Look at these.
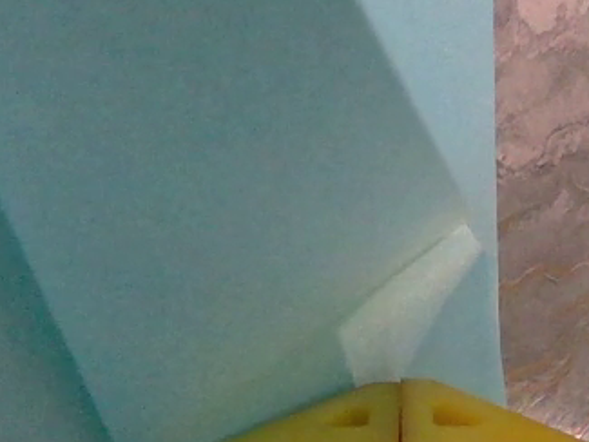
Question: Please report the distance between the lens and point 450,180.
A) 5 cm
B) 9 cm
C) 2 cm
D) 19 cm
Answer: B

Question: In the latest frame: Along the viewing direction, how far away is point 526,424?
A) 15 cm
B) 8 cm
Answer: B

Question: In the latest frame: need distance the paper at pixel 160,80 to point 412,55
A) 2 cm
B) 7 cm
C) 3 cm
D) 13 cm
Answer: C

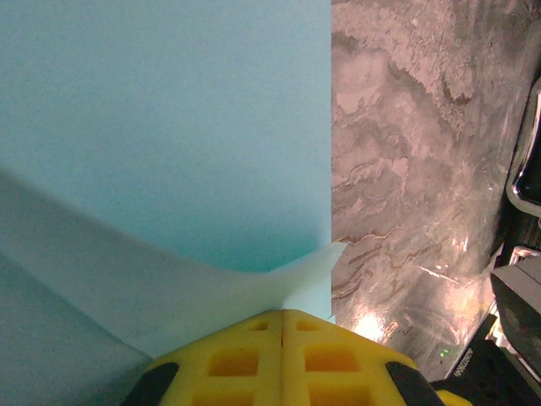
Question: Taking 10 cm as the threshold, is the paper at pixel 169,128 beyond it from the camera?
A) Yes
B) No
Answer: B

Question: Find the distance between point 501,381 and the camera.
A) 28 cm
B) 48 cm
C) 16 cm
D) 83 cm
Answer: C

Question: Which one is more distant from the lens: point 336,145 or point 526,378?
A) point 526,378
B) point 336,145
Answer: A

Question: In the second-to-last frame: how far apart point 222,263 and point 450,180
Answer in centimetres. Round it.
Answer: 4 cm.

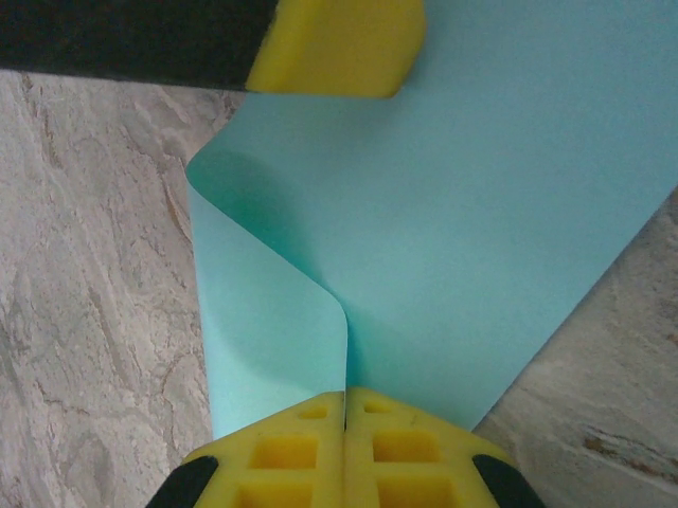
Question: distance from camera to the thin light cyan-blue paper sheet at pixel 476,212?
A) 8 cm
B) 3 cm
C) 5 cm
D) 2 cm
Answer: A

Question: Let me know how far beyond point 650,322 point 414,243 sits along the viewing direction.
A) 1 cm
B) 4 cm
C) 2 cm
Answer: C

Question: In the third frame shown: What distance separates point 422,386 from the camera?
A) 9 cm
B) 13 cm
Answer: A

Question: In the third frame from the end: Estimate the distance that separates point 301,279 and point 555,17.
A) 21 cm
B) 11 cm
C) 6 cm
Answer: C

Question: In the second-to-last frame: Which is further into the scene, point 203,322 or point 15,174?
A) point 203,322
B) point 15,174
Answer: A

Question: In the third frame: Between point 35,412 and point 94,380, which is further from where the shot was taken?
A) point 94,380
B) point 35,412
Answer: B

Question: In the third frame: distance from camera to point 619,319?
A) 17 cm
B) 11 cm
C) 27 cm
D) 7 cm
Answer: D

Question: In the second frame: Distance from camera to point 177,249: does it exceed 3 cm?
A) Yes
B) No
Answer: A

